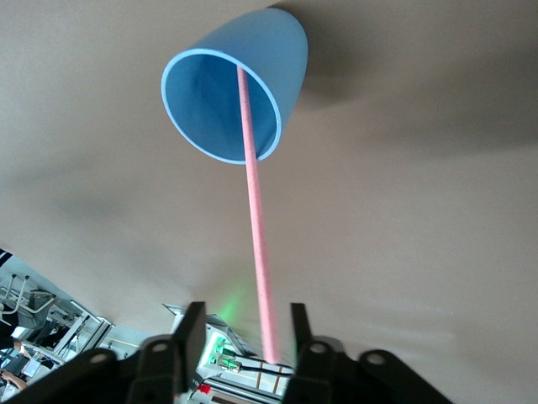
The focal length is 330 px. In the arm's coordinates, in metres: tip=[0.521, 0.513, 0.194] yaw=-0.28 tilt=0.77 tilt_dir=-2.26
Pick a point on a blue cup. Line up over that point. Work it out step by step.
Blue cup: at (264, 41)
Spot straight below the gripper: (336, 121)
Error right in the picture ≈ -0.038 m
Error up in the picture ≈ 0.089 m
Picture right, in the arm's axes = (cos(yaw), sin(yaw)) = (cos(-0.28), sin(-0.28)) = (0.961, -0.276)
Picture up, in the arm's axes = (-sin(yaw), cos(yaw)) = (0.276, 0.961)
Move = error right × picture right + error up × picture up = -0.038 × (0.961, -0.276) + 0.089 × (0.276, 0.961) = (-0.012, 0.096) m
Target = tip + move = (0.521, 0.513) + (-0.012, 0.096) = (0.509, 0.609) m
Length of the move = √((-0.012)² + 0.096²) = 0.097 m
Lined up before moving (within 0.02 m)? 0.097 ≥ 0.02, so no
